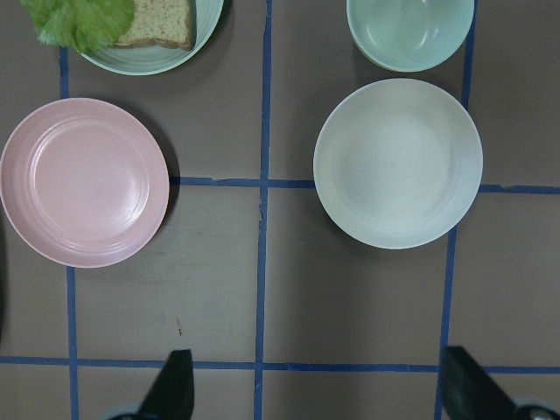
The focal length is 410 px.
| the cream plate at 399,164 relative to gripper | 5 inches to the right, then 3 inches up, then 14 inches forward |
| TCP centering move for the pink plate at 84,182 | 10 inches to the left, then 2 inches up |
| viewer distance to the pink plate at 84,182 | 20 inches |
